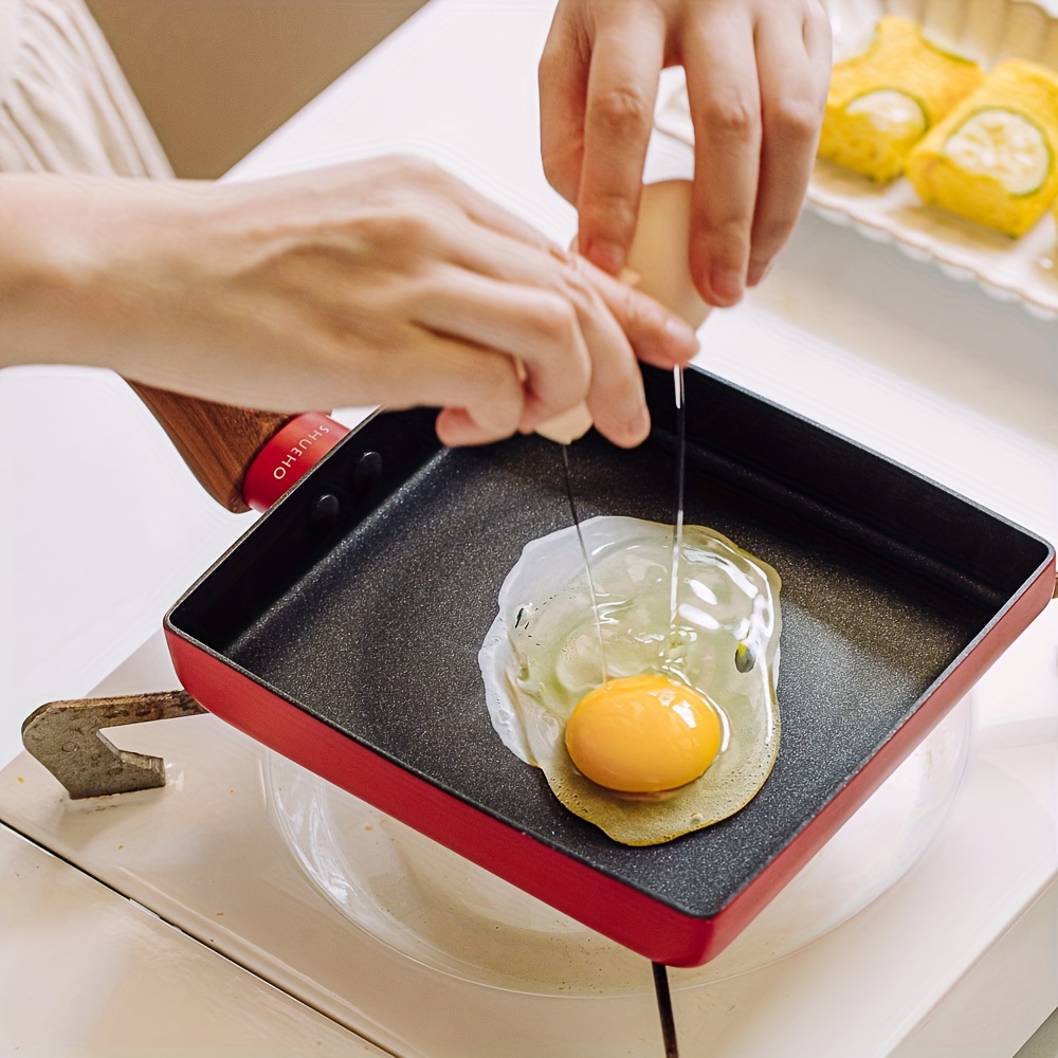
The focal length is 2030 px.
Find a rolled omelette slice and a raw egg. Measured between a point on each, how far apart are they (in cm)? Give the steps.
Rolled omelette slice: pixel (891, 98), depth ≈ 66.8 cm
Raw egg: pixel (638, 676), depth ≈ 53.9 cm
Difference across the image ≈ 20.2 cm
Depth difference = 66.8 - 53.9 = 12.9 cm
Straight-line distance = sqrt(difference across the image^2 + depth difference^2) = sqrt(20.2^2 + 12.9^2) = 24.0 cm
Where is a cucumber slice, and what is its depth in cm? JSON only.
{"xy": [1002, 149], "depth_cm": 64.9}
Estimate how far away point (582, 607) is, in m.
0.559
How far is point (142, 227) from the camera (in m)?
0.418
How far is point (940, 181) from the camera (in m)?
0.645
